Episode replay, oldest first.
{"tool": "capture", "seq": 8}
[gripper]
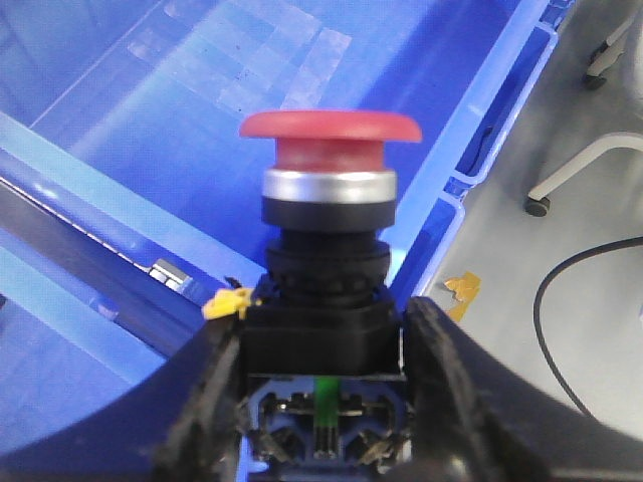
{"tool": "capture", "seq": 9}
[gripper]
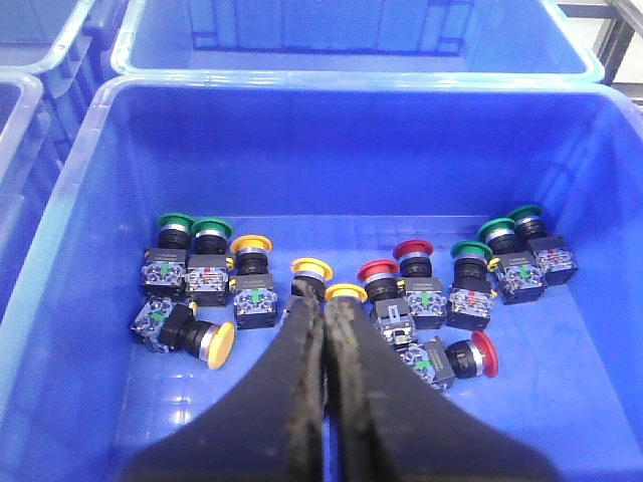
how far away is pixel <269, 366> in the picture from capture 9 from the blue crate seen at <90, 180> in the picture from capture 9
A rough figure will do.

Roughly 11 in in a straight line.

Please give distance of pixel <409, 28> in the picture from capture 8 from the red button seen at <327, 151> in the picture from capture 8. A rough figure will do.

About 18 in apart.

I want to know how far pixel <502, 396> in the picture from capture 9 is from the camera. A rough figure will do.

I'd estimate 16 in.

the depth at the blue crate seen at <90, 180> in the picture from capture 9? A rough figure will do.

Roughly 13 in from the viewpoint.

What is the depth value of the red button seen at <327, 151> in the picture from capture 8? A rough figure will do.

The depth is 4 in.

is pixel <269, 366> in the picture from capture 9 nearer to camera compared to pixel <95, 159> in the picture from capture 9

yes

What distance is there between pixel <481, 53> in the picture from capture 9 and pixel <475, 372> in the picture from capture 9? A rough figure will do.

Roughly 18 in in a straight line.

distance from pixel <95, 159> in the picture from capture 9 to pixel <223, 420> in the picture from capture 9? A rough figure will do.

~12 in

